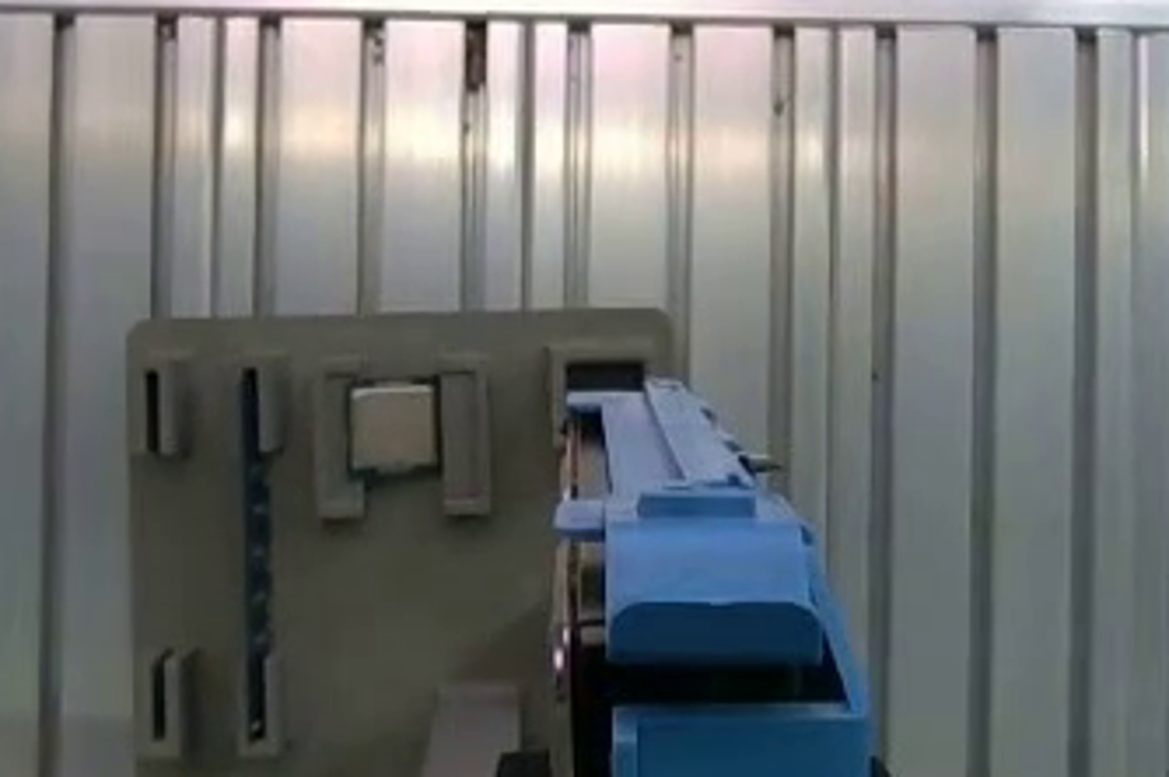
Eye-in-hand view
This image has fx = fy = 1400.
If the aim is to nudge the grey fixture so it ends up further from the disk, should the gripper contact the grey fixture on its left or right side from the camera's perspective?
A) left B) right
-> B) right
Suppose the disk and the grey fixture swapped positions. From the camera's view, which side of the grey fixture would the disk sit on, right or left?
A) left B) right
-> A) left
To push the small square chip at pixel (397,428) off the farther of the photo's left and right edges, which side of it do I poke, left or right?
A) left B) right
-> A) left
Applying a synthetic depth-of-field filter focused right near the lens, which would lose less detail, the small square chip at pixel (397,428) or the disk?
A) the disk B) the small square chip
-> A) the disk
